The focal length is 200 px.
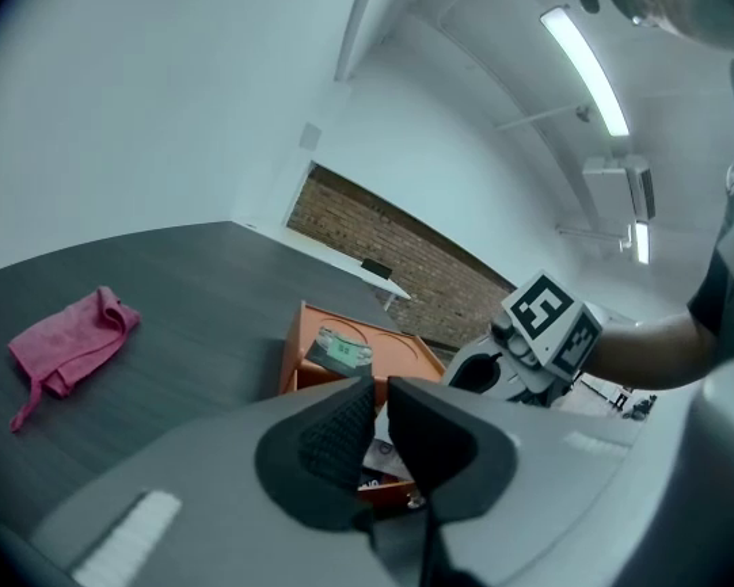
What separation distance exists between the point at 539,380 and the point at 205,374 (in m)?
0.348

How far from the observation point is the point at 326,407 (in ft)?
0.240

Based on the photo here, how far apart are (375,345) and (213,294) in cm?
31.3

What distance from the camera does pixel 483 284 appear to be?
2.550 metres

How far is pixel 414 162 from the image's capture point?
169.7 cm

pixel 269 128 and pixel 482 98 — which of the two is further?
pixel 482 98

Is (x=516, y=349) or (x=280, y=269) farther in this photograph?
(x=280, y=269)

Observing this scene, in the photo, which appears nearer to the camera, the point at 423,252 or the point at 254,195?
the point at 254,195

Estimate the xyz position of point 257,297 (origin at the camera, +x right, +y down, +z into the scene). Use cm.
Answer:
(-24.0, 1.1, 42.4)

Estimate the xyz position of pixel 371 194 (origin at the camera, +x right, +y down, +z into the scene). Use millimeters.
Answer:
(33, -949, 1840)

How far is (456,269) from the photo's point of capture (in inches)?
92.87

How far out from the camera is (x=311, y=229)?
72.23 inches

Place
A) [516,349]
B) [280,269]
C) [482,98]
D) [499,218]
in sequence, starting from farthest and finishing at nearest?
1. [499,218]
2. [482,98]
3. [280,269]
4. [516,349]

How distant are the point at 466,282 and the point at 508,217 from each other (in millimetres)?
999

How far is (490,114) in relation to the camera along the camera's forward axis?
1597 mm

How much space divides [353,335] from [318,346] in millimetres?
86

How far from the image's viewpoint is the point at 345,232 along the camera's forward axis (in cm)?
191.8

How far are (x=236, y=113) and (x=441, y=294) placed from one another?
8.100 ft

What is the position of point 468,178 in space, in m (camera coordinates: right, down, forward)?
(1.089, -1.232, 1.864)

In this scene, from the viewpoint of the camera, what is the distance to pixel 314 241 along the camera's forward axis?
1625mm

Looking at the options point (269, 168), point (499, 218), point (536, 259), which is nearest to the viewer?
point (269, 168)

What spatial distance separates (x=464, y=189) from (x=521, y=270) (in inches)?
61.15

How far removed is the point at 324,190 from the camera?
5.701 ft
